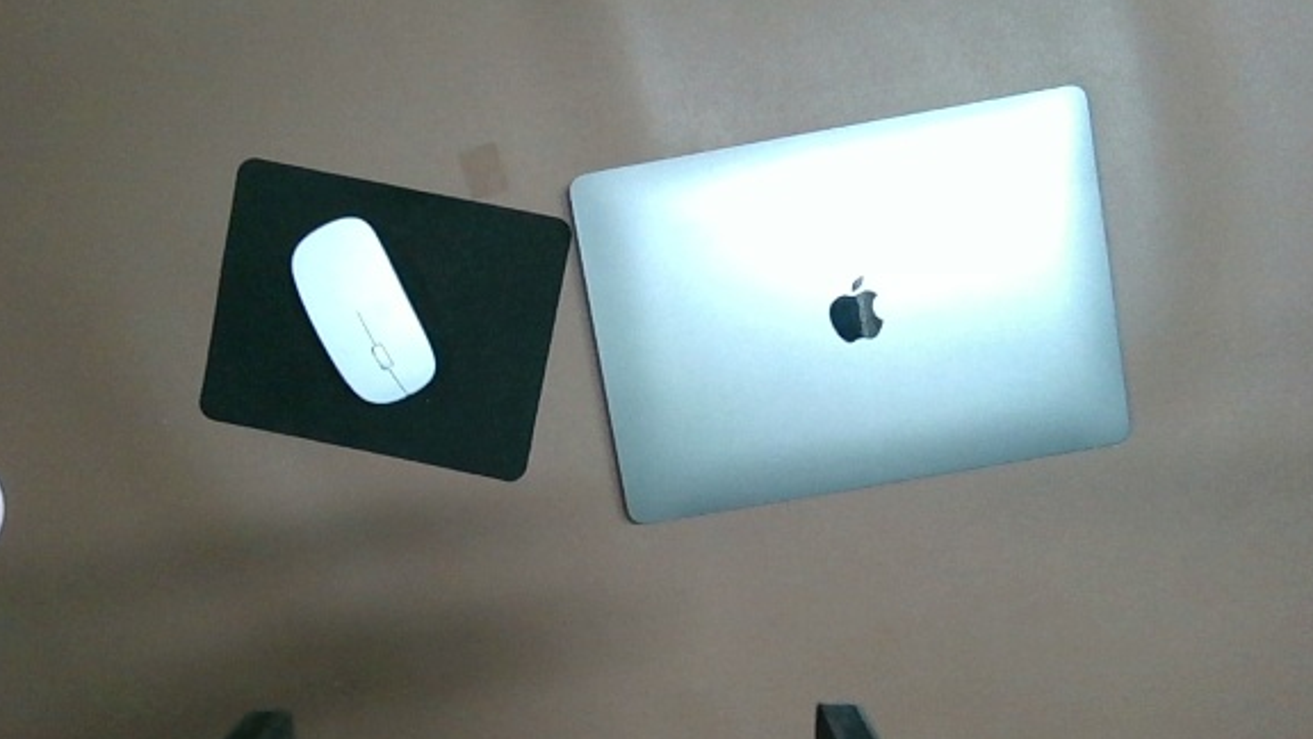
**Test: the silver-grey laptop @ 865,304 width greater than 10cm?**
yes

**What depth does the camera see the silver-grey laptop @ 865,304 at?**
The depth is 52.1cm.

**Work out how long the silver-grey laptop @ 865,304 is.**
Around 30.2cm long.

